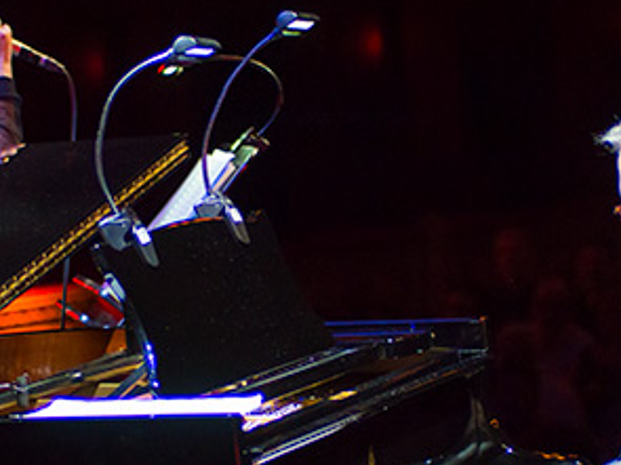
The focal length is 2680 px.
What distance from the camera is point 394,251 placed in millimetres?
11206

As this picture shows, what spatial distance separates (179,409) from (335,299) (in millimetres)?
7771

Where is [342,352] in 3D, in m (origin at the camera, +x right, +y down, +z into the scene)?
(0.05, 0.20, 4.55)

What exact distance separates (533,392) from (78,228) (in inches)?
227

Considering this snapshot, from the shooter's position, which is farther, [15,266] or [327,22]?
[327,22]

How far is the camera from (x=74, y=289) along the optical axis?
26.3 feet

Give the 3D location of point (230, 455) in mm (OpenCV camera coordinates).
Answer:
(-97, 271, 3258)

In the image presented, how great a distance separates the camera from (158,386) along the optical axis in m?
4.02

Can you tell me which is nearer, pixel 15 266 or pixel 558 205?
pixel 15 266

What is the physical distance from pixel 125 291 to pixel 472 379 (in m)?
1.25

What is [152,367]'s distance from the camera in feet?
13.2

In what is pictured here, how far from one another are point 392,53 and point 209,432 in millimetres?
8015

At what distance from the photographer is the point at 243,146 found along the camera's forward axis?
16.5 feet

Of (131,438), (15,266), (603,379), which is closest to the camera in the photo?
(131,438)

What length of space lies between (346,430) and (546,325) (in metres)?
5.83

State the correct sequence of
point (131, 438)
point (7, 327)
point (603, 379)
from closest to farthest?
point (131, 438) → point (7, 327) → point (603, 379)

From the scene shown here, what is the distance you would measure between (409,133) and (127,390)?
23.3ft

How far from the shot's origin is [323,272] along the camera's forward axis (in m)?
11.2

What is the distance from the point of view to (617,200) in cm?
1106

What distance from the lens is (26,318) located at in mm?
7151

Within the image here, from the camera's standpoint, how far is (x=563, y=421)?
9.71 meters

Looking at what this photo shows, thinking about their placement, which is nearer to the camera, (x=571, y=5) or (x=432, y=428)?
(x=432, y=428)

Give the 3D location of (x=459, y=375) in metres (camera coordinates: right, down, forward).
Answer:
(0.28, 0.27, 5.00)
